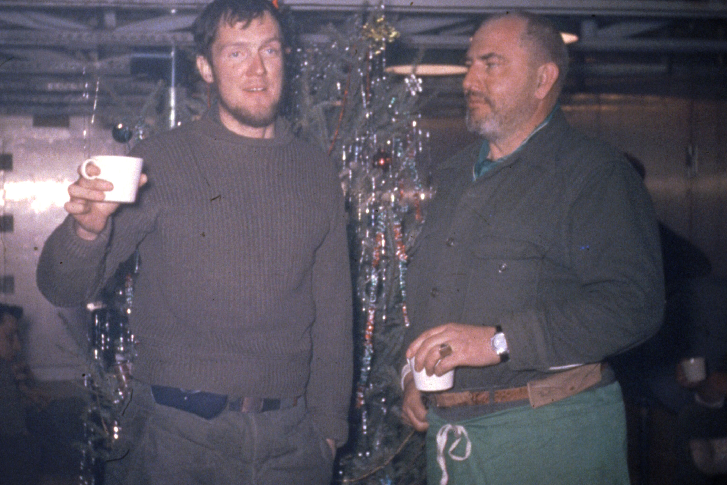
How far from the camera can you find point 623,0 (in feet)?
15.4

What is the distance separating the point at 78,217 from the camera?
2.08 metres

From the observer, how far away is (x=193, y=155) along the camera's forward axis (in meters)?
2.45

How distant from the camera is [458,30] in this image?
6.99 meters

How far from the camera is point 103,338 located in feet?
13.6

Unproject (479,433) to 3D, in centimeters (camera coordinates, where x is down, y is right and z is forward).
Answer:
(51, 31, 223)

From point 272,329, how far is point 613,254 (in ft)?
3.13

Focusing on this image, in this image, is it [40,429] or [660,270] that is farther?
[40,429]

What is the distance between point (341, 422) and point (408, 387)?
0.75 ft

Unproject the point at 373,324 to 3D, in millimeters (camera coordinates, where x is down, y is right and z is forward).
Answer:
(377, 47, 3849)

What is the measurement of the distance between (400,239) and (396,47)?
4.22 feet

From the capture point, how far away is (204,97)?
4.23 metres

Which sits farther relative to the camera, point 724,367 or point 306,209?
point 724,367

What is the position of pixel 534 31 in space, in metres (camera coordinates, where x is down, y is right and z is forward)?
(-0.59, 0.48, 2.37)

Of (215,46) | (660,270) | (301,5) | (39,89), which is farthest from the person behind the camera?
(39,89)

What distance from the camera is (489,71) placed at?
7.82 feet

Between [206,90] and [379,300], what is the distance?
56.2 inches

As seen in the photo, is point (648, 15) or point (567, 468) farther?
point (648, 15)

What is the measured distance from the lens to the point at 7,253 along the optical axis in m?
12.5

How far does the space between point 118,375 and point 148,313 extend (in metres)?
1.91

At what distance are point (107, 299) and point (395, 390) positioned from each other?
147cm

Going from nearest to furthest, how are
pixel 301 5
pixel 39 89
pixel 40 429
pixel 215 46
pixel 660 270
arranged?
pixel 660 270 → pixel 215 46 → pixel 301 5 → pixel 40 429 → pixel 39 89

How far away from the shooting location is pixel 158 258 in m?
2.39
